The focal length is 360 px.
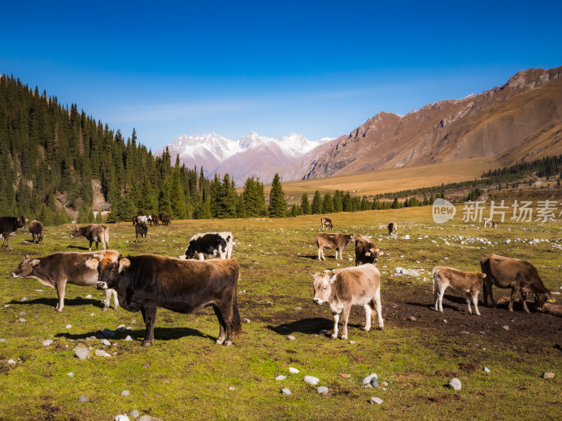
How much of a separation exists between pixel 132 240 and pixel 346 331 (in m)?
28.1

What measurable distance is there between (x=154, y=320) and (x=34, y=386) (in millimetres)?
3302

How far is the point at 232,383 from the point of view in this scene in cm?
828

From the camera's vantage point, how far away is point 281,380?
8592mm

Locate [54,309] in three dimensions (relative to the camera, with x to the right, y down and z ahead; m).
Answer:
(-8.41, 3.69, 13.44)

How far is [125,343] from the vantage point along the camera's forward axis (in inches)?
396

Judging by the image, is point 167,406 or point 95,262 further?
point 95,262

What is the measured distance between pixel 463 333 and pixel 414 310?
3075 mm

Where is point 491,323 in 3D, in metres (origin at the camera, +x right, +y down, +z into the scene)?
(8.58, 4.59, 14.40)

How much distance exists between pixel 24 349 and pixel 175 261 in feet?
13.5

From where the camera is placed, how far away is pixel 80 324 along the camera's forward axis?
1179 cm

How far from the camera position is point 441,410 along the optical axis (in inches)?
293

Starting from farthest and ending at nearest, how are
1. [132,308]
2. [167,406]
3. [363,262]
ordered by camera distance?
[363,262]
[132,308]
[167,406]

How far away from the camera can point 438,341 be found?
471 inches

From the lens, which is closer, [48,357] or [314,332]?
[48,357]

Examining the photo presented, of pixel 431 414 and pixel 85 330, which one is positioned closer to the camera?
pixel 431 414

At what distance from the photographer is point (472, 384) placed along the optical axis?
885cm

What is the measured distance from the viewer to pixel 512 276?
16930 millimetres

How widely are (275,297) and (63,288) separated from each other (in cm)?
886

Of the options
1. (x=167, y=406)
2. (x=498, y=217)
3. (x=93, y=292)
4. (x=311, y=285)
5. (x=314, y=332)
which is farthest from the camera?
(x=498, y=217)

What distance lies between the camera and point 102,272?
10.4 metres

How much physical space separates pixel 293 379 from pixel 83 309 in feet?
30.5

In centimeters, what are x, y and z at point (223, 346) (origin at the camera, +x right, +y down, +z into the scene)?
(-169, 401, 1054)
